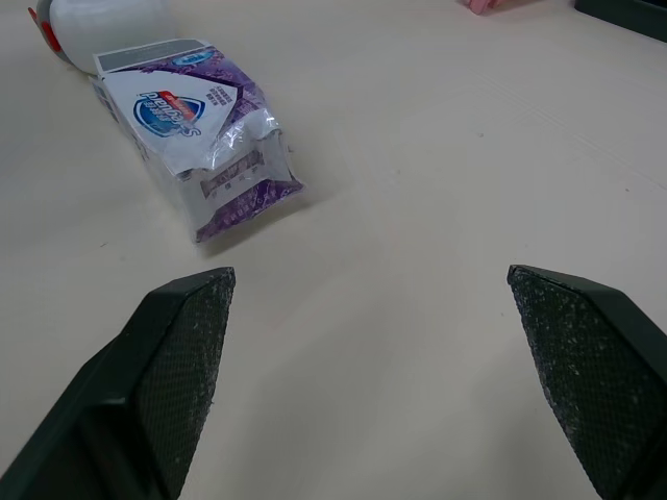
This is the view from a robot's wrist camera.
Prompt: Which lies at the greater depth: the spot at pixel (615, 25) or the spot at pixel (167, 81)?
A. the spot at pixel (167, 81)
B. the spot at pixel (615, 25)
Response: B

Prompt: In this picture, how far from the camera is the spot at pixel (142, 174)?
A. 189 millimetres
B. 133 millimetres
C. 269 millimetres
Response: A

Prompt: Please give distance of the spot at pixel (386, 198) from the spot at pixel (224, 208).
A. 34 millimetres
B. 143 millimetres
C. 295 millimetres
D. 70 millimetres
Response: D

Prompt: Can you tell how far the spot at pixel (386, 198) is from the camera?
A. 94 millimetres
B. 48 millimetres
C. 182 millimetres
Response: C

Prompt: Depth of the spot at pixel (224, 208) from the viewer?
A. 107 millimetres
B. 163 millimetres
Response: B

